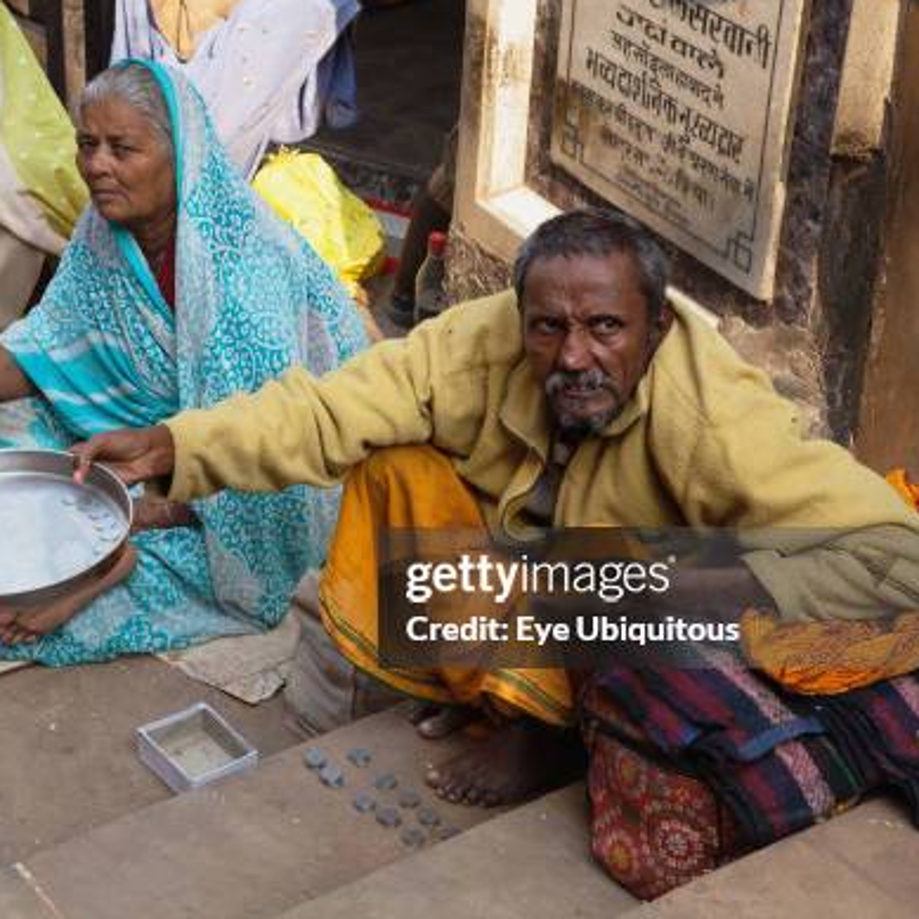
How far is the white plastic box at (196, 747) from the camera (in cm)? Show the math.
Endpoints: (146, 766), (236, 730)
Actual size: about 20.0 cm
Size in the image = sqrt((236 - 146)^2 + (766 - 730)^2) = 97 px
Focal length: about 2010 px
Depth = focal length * actual size / size in the image = 2010 * 20.0 / 97 = 414.4 cm
